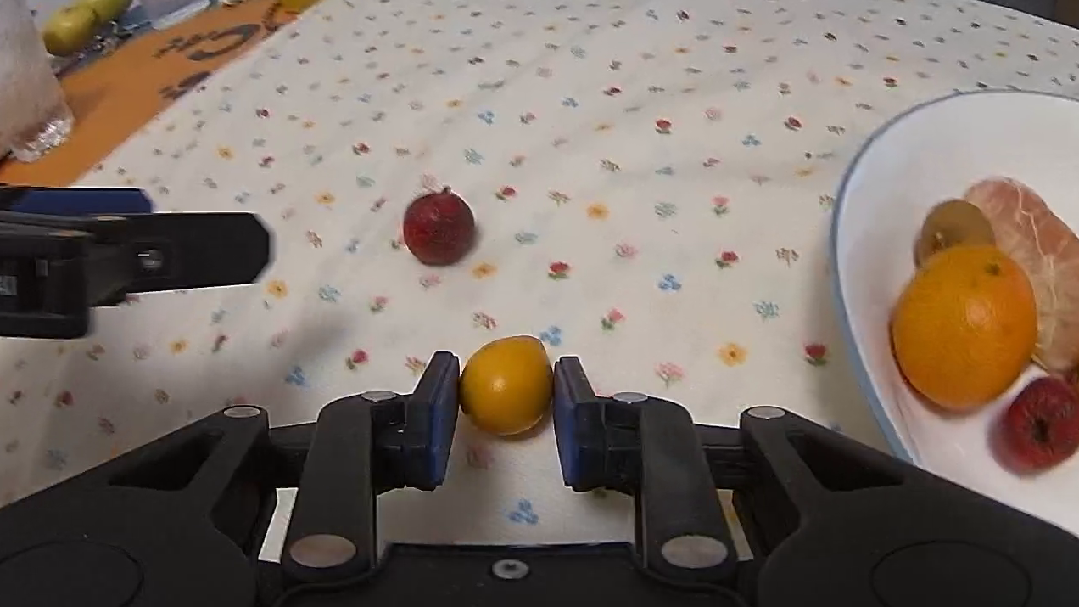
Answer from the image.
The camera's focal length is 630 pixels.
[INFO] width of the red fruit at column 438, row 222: 2.5 centimeters
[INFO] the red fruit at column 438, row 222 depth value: 21.7 centimeters
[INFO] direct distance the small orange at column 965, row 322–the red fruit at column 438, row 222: 16.6 centimeters
